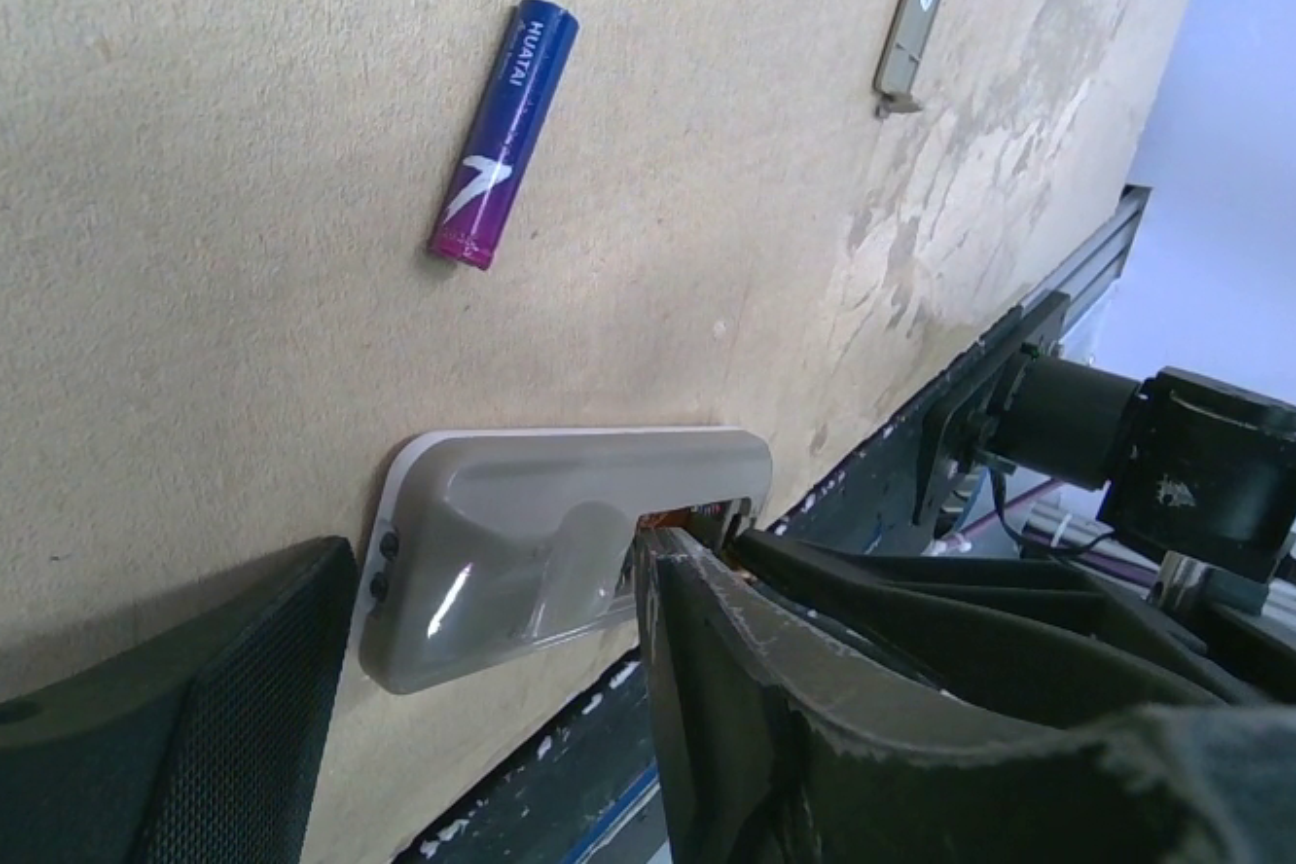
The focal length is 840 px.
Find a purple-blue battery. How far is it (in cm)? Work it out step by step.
Pixel: (514, 104)
Edges: (457, 259), (552, 4)
Apparent size = √((552 - 457)² + (259 - 4)²) = 272 px
True size ≈ 4.3 cm
Depth = focal length × true size / apparent size = 840 × 4.3 / 272 = 13.3 cm
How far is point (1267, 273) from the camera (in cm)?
58.9
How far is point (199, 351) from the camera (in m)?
0.116
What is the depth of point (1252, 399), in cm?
37.1
